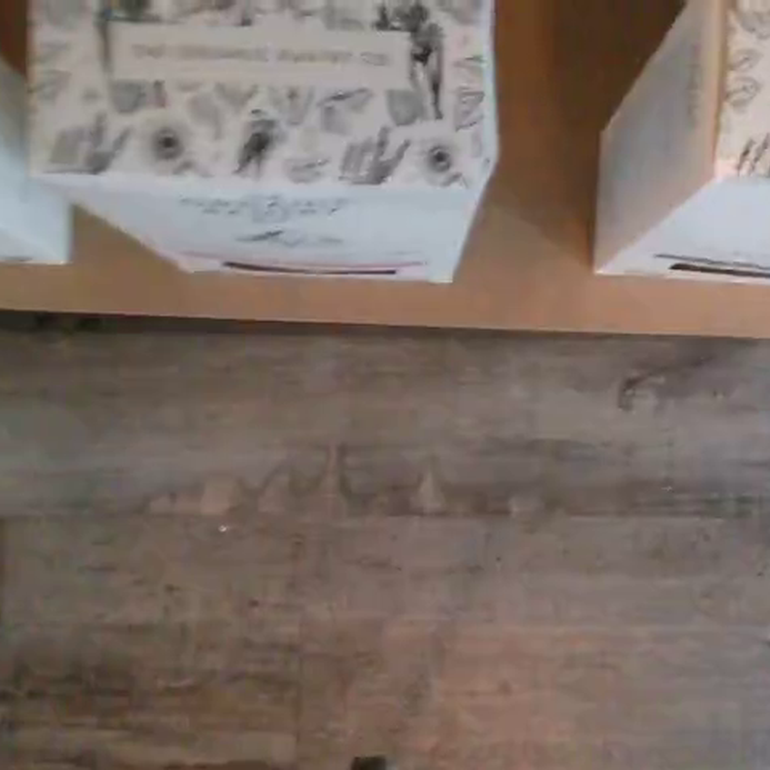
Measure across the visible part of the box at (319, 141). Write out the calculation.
Real span ≈ 12.1 cm
Opposite edges: (31, 141), (496, 141)
Span in pixels = 496 − 31 = 465 px
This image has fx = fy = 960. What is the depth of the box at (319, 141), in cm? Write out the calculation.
Depth = focal length × real span ÷ span in pixels = 960 × 12.1 ÷ 465 = 25.0 cm
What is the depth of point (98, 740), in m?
0.49
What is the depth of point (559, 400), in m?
0.51
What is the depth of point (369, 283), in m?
0.44
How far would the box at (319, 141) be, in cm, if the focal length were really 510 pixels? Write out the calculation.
Depth = focal length × real span ÷ span in pixels = 510 × 12.1 ÷ 465 = 13.3 cm
